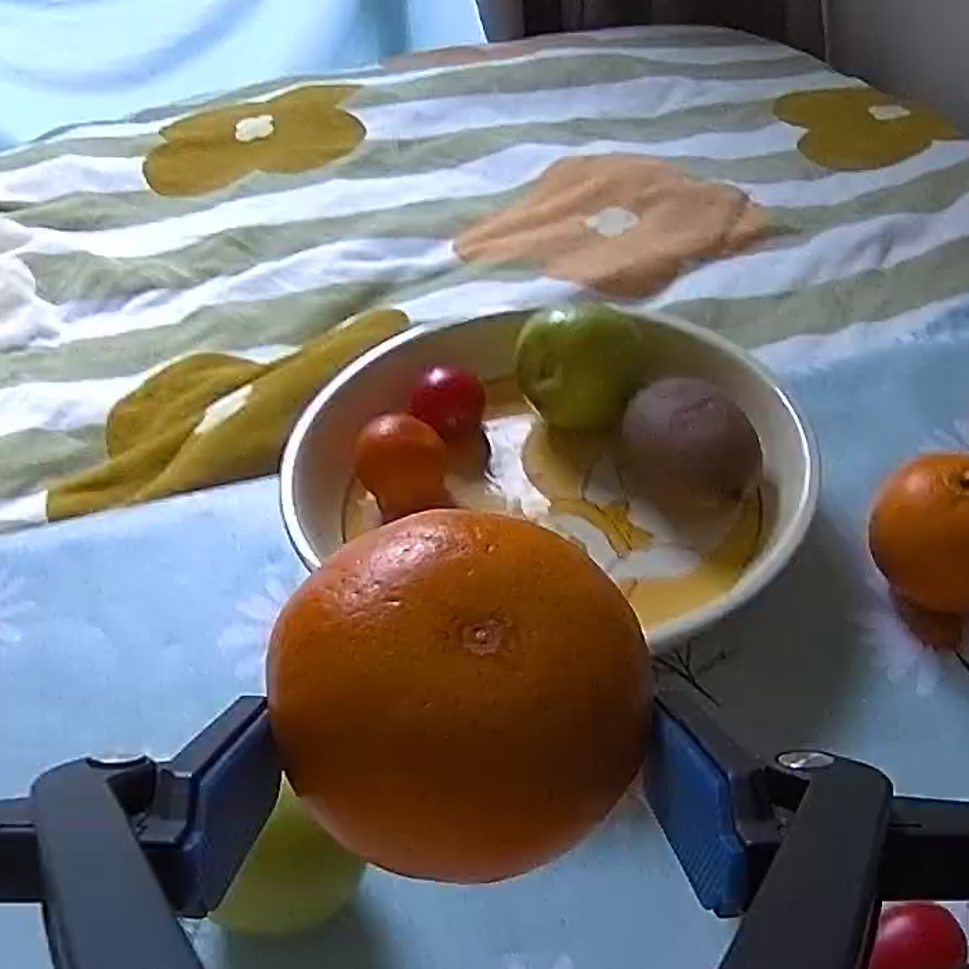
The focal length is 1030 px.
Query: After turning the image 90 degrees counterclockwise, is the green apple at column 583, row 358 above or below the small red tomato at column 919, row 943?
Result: below
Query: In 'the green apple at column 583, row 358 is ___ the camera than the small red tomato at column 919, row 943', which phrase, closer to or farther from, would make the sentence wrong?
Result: closer to
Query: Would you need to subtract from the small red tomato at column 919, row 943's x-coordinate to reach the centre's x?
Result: yes
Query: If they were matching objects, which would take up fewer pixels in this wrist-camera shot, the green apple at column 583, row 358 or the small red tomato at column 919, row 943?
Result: the green apple
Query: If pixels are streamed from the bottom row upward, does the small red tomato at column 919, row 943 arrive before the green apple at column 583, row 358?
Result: yes
